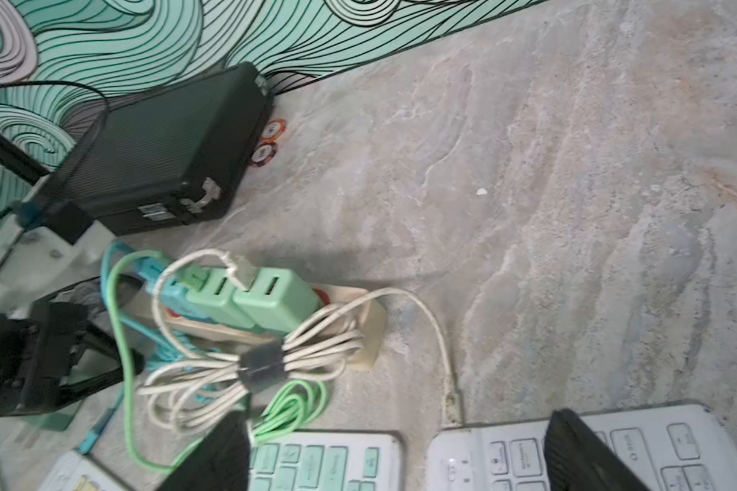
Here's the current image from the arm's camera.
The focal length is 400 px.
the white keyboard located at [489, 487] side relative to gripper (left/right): Right
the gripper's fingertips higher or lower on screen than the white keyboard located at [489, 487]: Higher
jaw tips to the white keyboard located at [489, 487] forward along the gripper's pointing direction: 6.6 cm
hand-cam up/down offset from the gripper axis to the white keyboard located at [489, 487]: Down: 13.3 cm
